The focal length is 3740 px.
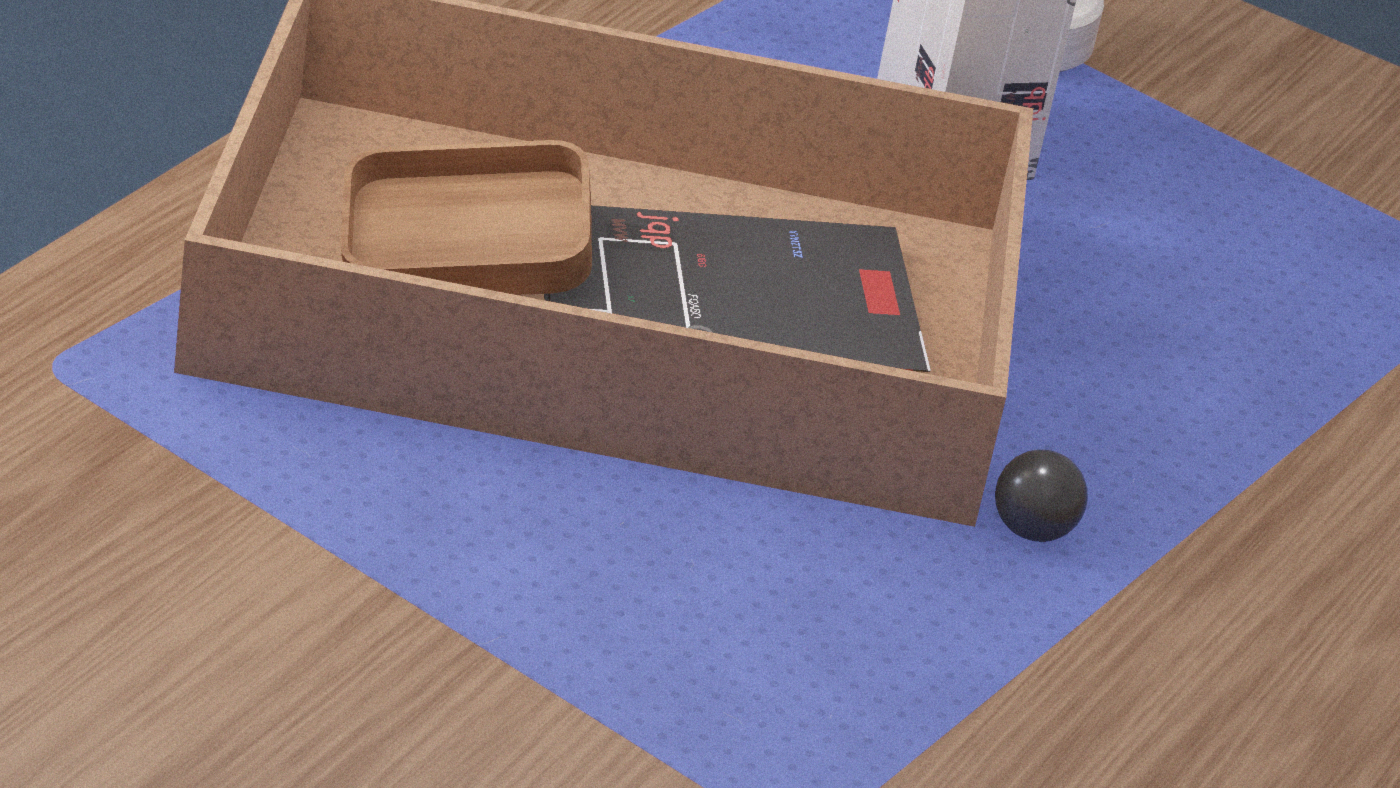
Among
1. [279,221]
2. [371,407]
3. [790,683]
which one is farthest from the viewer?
[279,221]

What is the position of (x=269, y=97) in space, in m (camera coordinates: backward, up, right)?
(-1.837, 0.145, -0.211)

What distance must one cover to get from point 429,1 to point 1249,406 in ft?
1.516

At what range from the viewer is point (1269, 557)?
5.760 ft

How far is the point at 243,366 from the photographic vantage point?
5.704 feet

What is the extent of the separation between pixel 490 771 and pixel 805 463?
0.255 meters

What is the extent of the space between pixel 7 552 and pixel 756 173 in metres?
0.495

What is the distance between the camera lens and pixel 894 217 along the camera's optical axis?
194.1cm

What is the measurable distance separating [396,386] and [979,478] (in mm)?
273

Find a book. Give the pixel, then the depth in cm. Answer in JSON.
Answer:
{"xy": [757, 281], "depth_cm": 184.9}

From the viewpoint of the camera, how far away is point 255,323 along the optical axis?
172.4 cm

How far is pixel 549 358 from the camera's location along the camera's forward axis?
5.628ft

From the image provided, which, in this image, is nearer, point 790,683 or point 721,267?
point 790,683

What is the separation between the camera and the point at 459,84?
1934mm

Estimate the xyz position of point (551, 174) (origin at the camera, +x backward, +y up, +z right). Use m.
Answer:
(-1.869, 0.110, -0.074)

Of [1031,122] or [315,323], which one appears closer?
[315,323]

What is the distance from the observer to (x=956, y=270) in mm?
1909

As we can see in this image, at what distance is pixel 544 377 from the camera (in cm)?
172.2
